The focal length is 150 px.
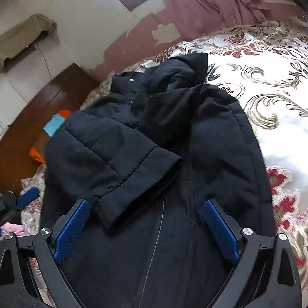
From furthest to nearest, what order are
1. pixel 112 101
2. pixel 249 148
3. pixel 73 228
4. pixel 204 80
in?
pixel 112 101 → pixel 204 80 → pixel 249 148 → pixel 73 228

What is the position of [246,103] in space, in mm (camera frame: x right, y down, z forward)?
(109, -59, 138)

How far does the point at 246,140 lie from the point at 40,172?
119.5 centimetres

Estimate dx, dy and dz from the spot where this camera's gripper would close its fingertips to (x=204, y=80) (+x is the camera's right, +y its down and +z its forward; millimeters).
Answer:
(99, -172, 98)

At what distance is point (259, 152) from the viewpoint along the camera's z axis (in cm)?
9.8

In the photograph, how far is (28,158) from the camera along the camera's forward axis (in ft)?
2.811

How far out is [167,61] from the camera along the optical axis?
0.797 ft

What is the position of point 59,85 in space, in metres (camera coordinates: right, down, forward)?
(-0.886, -0.672, 1.070)

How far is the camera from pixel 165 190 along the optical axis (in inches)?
5.98

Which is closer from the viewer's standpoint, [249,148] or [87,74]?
[249,148]

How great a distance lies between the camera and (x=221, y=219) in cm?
8.3

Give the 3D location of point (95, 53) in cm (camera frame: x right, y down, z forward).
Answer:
(-54.9, -100.2, 110.0)

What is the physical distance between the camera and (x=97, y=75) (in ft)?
4.422

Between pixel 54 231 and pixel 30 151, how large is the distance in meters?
1.159

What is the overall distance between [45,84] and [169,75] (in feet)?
4.721

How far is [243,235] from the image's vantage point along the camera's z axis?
0.063 meters

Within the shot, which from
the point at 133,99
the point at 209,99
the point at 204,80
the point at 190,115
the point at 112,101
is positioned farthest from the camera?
the point at 112,101

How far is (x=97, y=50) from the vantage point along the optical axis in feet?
3.495

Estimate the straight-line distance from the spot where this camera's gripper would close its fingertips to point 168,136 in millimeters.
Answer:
87

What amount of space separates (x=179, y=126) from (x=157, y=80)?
0.106 metres

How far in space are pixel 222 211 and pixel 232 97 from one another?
11.8cm

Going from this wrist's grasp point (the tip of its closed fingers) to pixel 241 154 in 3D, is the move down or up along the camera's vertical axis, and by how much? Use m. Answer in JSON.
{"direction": "up", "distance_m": 0.042}

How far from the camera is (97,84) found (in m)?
1.372

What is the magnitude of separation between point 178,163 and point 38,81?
1549mm

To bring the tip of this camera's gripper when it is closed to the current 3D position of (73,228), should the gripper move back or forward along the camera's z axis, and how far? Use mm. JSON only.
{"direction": "back", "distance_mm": 51}

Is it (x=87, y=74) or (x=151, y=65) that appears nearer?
(x=151, y=65)

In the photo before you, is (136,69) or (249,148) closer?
(249,148)
